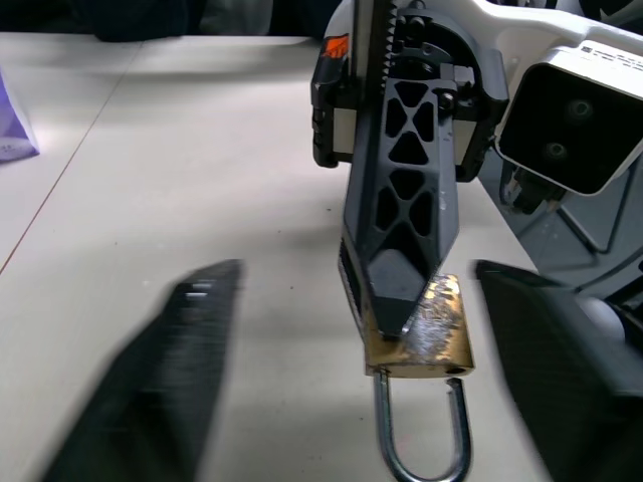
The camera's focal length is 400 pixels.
| depth offset the surface at (x=519, y=79) relative to the surface at (x=185, y=346) | 74mm |
| depth offset the surface at (x=213, y=220) relative to the surface at (x=384, y=16) | 220mm |
| lens-to-surface at (x=559, y=286) distance | 80mm |
| point-to-point distance the surface at (x=213, y=220)–the surface at (x=186, y=295) | 247mm |
